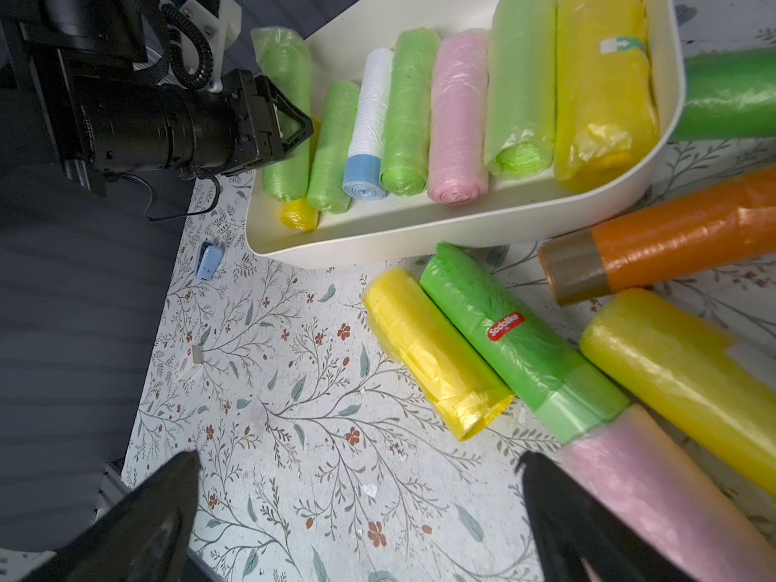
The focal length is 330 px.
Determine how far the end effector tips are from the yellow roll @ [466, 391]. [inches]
5.5 inches

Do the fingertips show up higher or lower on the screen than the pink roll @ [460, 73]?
Lower

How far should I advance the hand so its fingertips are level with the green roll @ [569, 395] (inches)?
3.1 inches

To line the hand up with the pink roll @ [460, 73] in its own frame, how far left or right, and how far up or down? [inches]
3.2 inches to the right / 4.5 inches up

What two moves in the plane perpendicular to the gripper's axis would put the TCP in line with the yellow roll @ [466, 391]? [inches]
2.7 inches to the right / 2.7 inches down

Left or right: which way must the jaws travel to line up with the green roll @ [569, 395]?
Right

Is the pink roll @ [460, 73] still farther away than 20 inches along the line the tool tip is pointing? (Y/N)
N

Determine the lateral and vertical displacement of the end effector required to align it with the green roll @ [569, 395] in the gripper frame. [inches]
4.6 inches to the right / 1.9 inches down

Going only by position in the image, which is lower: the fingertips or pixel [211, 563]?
Pixel [211, 563]

